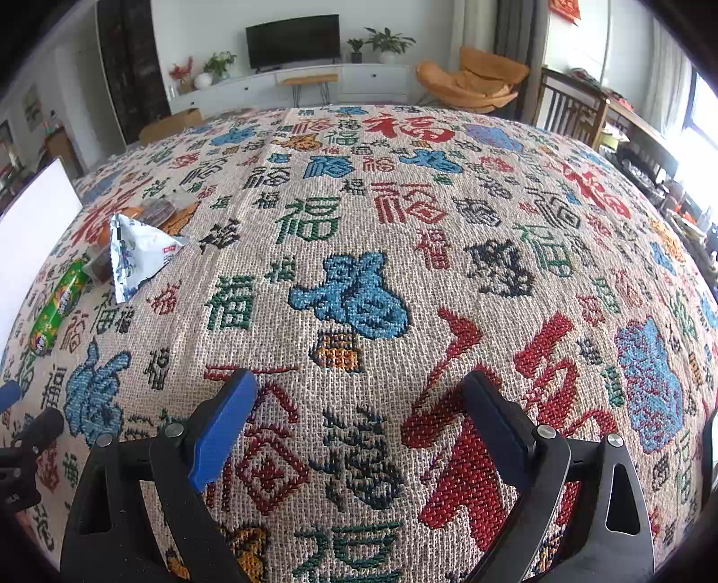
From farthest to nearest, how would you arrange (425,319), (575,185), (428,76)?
(428,76) > (575,185) > (425,319)

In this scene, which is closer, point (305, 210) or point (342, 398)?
point (342, 398)

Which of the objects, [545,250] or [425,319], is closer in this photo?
[425,319]

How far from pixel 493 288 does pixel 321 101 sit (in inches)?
102.18

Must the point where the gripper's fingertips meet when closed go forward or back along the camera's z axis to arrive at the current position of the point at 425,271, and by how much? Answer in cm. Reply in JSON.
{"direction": "forward", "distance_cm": 2.3}

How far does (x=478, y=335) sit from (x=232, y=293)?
13.2 cm

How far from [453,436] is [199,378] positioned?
11.6 cm

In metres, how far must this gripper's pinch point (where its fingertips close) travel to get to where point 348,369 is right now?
0.013

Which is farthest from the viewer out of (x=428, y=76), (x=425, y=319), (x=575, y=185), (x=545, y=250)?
(x=428, y=76)

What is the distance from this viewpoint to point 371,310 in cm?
13.7

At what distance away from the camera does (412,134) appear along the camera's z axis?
285 millimetres

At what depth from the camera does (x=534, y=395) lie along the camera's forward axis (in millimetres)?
106

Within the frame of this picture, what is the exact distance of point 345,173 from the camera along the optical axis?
0.220 metres

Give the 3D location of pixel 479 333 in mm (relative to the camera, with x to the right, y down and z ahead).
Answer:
(62, 18, 127)

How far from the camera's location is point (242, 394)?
9.5 centimetres

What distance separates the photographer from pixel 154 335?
0.421 ft

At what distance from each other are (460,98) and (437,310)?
1711mm

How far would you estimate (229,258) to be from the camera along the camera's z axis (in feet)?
0.522

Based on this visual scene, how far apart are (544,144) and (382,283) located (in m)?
0.416

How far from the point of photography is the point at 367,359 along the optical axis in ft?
0.399

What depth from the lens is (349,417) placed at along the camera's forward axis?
0.105 meters

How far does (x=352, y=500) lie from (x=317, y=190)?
0.201 metres

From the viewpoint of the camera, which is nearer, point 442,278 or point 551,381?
point 551,381

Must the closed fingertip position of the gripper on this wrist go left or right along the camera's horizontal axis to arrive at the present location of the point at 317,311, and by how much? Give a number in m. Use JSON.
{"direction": "left", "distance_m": 0.020}

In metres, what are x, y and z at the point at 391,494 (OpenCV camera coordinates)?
(0.014, 0.075, 0.085)

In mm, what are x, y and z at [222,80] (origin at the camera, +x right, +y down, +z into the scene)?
(-1279, -2100, 1832)

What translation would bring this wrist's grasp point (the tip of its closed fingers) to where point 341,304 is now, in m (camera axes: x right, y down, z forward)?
(-0.008, -0.033, 0.010)
